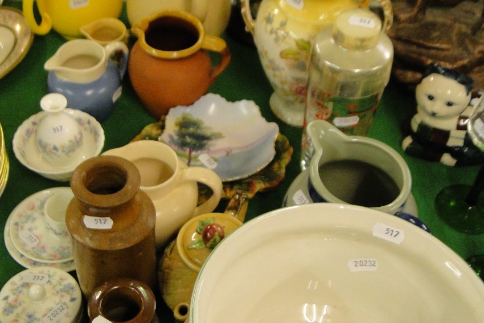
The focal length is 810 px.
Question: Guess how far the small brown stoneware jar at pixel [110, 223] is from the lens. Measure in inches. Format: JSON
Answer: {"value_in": 27.0}

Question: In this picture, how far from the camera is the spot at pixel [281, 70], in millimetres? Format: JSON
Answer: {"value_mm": 892}

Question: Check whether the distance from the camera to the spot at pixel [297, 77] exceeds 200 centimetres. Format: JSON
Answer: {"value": false}

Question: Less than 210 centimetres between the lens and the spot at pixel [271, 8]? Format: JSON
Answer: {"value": true}

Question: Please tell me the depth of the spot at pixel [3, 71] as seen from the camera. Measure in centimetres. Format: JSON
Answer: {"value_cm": 99.6}

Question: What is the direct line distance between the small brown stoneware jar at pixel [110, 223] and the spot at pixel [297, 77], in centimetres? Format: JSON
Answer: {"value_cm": 31.7}

